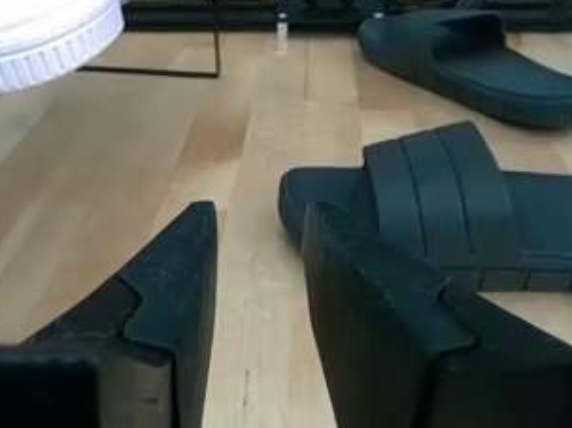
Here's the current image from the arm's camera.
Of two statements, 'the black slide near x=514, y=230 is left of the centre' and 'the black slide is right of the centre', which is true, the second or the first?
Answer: the second
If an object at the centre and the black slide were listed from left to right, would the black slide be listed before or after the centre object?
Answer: after
